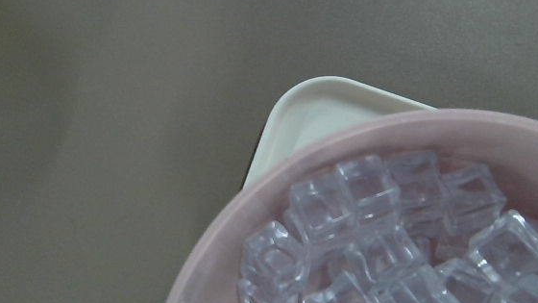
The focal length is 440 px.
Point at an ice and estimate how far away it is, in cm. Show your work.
Pixel: (508, 249)
Opposite edges: (482, 270), (536, 233)
Apparent size = √((536 - 482)² + (270 - 233)²) = 65 px
Real size ≈ 2.6 cm
Distance = focal length · real size / apparent size = 440 · 2.6 / 65 = 17.6 cm
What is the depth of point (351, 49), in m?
0.254
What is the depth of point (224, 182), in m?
0.251
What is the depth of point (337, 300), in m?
0.189
